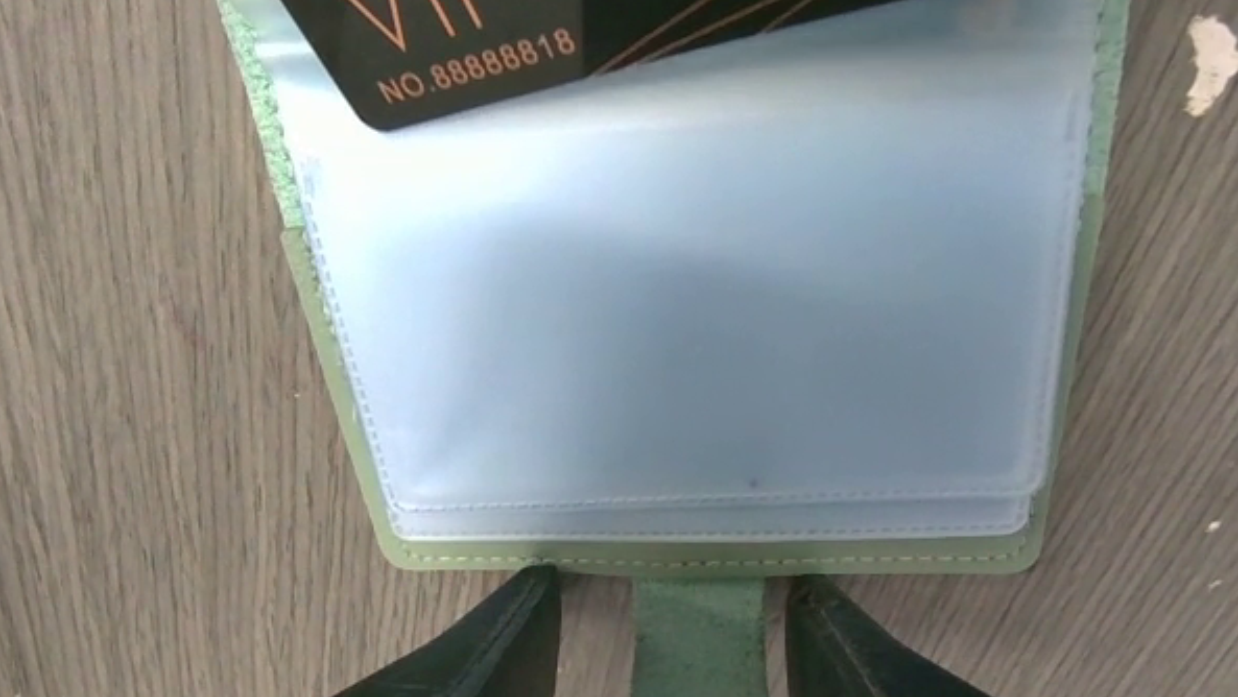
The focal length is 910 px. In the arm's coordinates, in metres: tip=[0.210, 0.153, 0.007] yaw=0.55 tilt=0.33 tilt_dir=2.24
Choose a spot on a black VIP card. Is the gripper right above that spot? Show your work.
Black VIP card: pixel (439, 40)
Going straight down, the gripper lands at: (666, 589)
Error right in the picture ≈ -0.023 m
Error up in the picture ≈ 0.082 m
Picture right, in the arm's axes = (cos(yaw), sin(yaw)) = (cos(0.55), sin(0.55)) = (0.853, 0.523)
Picture up, in the arm's axes = (-sin(yaw), cos(yaw)) = (-0.523, 0.853)
Move = error right × picture right + error up × picture up = -0.023 × (0.853, 0.523) + 0.082 × (-0.523, 0.853) = (-0.063, 0.058) m
Goal = tip + move = (0.210, 0.153) + (-0.063, 0.058) = (0.147, 0.211) m
Distance to move = √((-0.063)² + 0.058²) = 0.086 m
Lined up (within 0.02 m)? 0.086 ≥ 0.02, so no
